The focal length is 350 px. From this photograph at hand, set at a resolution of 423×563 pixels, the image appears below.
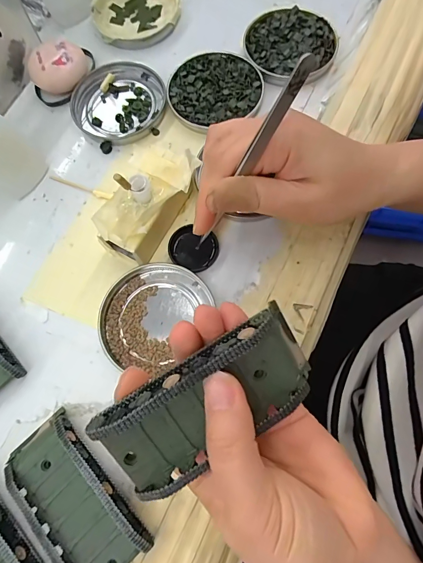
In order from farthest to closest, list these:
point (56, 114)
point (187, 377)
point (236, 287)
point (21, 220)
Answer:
1. point (56, 114)
2. point (21, 220)
3. point (236, 287)
4. point (187, 377)

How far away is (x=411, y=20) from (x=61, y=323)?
0.393 m

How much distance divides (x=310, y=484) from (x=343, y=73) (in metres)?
0.309

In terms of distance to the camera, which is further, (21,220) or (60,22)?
(60,22)

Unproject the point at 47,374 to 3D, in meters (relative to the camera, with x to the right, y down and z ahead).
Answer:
(-0.113, 0.064, 0.239)

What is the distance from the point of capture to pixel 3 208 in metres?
0.279

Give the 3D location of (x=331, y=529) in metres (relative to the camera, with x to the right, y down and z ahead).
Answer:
(0.049, 0.102, 0.142)

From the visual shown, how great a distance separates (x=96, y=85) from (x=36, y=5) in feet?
0.384

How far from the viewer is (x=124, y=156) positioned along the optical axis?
284 mm

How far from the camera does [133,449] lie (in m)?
0.148

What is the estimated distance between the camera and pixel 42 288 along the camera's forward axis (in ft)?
0.840

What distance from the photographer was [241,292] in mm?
247

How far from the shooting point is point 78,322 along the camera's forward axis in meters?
0.247

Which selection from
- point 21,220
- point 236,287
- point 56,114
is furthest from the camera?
point 56,114

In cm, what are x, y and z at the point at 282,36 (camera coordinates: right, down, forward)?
(6.2, -21.4, 30.2)

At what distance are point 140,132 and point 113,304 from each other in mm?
145

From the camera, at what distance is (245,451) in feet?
0.441

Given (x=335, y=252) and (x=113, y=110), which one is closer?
(x=335, y=252)

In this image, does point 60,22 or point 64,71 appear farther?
point 60,22

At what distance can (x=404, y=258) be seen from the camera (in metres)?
0.460

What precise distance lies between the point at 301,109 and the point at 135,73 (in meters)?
0.148

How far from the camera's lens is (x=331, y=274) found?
0.247m

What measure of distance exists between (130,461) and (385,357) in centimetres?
23.9
